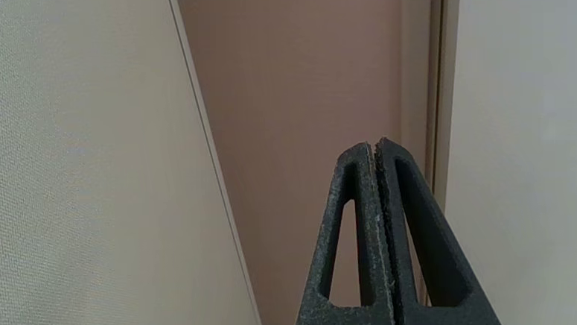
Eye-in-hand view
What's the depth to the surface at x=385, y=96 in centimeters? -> 65.2cm
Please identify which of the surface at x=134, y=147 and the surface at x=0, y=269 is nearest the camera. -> the surface at x=0, y=269
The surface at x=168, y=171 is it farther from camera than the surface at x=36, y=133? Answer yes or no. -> yes
